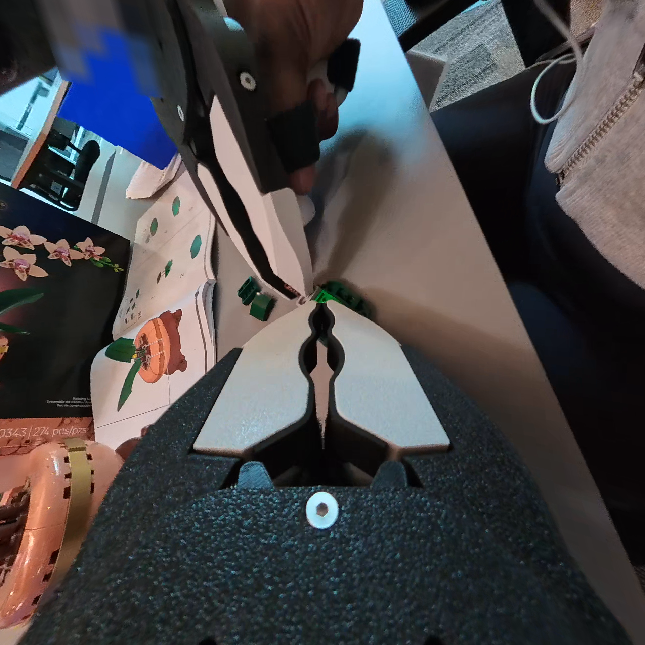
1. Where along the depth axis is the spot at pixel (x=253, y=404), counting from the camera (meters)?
Approximately 0.075 m.
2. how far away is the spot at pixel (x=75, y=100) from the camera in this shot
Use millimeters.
Approximately 280 mm.
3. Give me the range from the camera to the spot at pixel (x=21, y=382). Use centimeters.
Approximately 24.6 cm.
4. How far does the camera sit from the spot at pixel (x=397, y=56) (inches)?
Approximately 7.1 in.
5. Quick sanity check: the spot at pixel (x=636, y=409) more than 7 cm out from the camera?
Yes.
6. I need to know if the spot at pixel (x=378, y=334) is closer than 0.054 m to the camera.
No.
